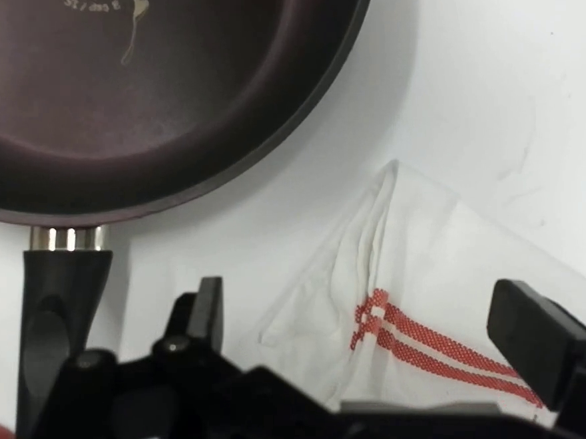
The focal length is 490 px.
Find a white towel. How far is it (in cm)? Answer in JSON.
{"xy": [370, 333], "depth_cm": 30.1}
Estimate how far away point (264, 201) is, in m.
0.300
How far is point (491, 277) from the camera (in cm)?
30.1
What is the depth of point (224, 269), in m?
0.299
